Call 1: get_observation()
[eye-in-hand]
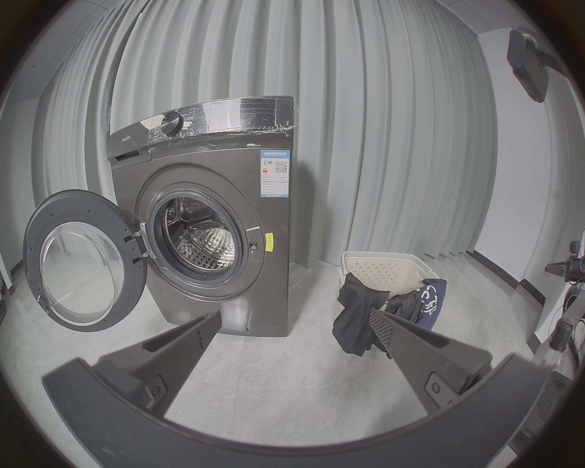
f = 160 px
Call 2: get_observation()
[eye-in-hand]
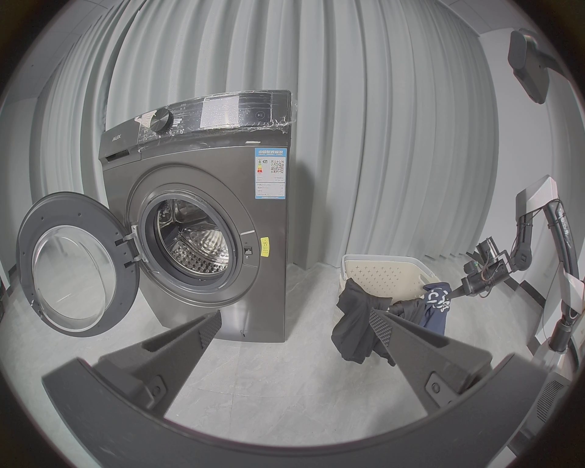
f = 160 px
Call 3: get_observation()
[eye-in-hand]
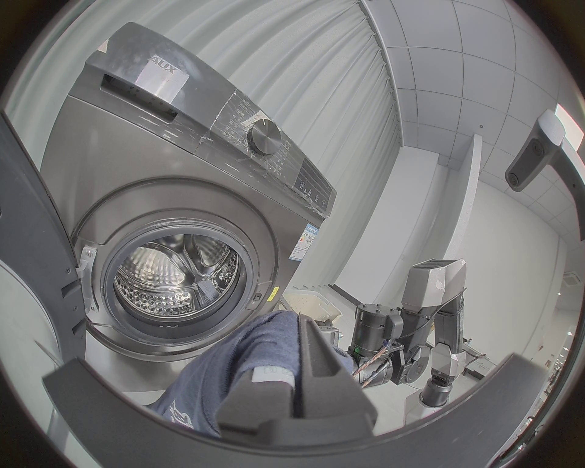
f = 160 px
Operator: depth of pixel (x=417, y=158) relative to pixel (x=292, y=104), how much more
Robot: ~138.1 centimetres
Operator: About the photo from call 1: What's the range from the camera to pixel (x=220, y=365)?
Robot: ~47.5 centimetres
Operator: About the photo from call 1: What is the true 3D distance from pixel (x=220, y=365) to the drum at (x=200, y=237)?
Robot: ~58.0 centimetres
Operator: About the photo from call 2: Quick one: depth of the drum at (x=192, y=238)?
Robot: ~69.2 centimetres
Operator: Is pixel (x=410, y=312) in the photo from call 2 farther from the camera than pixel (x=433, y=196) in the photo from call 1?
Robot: no
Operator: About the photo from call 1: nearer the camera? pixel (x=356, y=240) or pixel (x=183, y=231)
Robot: pixel (x=183, y=231)
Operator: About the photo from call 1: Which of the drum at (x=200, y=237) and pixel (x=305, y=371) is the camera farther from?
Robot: the drum at (x=200, y=237)
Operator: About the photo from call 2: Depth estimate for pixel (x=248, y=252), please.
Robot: ~40.5 centimetres
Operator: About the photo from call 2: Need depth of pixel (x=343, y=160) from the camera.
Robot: ~85.8 centimetres
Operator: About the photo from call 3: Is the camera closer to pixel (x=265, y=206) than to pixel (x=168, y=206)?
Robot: no
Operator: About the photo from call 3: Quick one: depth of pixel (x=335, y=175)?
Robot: ~134.0 centimetres
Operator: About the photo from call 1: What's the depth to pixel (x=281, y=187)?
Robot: ~36.5 centimetres
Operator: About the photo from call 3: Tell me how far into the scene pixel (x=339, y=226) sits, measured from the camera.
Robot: ~178.8 centimetres
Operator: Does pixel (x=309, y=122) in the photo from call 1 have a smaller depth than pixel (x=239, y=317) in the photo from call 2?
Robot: no
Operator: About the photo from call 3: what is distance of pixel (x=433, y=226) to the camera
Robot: ~205.1 centimetres
